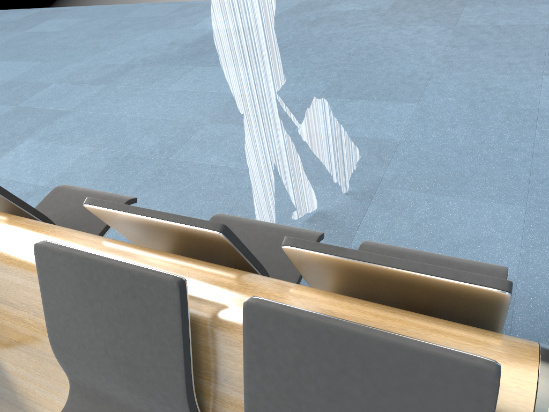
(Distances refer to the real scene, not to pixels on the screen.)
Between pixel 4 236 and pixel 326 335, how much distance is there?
1.14 m

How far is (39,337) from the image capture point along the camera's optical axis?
1.52 metres

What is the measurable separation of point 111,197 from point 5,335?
2.71 ft

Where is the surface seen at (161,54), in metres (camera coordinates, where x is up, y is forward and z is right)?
(1.60, 5.03, -1.19)

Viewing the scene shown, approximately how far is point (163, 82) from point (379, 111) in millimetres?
2138

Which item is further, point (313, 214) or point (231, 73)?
point (313, 214)

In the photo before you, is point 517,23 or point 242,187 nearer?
point 242,187

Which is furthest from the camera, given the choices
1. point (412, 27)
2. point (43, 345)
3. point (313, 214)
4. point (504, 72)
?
point (412, 27)

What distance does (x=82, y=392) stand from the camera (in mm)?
1433

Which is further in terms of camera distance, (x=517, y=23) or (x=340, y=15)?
(x=340, y=15)

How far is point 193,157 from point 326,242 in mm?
1290

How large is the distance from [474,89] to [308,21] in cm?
232

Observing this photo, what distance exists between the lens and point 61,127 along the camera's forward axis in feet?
13.1

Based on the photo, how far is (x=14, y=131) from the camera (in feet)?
13.5

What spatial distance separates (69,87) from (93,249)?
392 cm

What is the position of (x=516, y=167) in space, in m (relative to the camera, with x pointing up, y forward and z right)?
(0.21, 2.57, 1.31)

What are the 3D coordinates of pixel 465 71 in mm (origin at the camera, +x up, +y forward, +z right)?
(1003, 3549, 1423)

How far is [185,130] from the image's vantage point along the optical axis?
141 inches

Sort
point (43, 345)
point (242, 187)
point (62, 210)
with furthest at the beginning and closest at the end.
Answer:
point (242, 187), point (62, 210), point (43, 345)

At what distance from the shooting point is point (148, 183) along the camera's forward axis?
3092 millimetres

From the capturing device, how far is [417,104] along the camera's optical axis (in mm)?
3291

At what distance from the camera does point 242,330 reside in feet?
3.62

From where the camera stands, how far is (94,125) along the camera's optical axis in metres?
3.93
